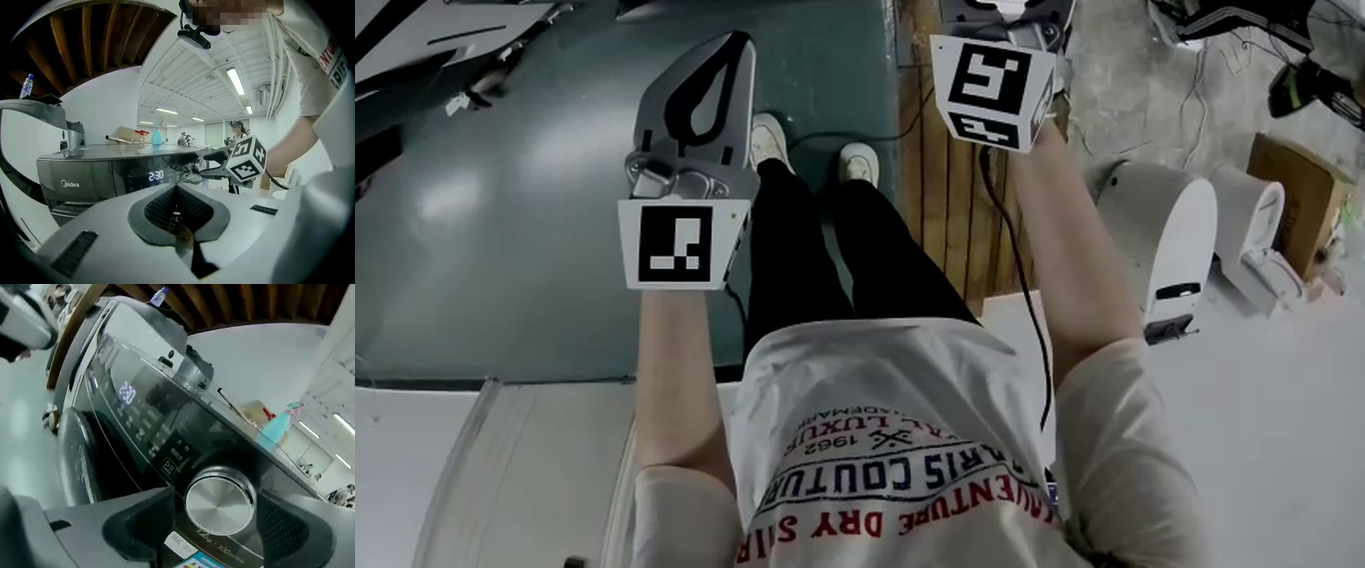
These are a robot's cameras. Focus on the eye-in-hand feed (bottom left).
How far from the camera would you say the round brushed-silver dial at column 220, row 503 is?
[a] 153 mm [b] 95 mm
b
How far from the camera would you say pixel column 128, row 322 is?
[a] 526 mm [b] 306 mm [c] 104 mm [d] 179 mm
a
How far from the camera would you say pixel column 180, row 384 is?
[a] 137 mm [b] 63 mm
a
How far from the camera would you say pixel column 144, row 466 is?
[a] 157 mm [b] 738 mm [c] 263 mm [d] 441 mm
a
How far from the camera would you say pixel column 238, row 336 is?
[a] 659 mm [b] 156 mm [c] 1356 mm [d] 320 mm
c
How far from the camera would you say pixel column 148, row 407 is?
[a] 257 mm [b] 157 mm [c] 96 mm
b
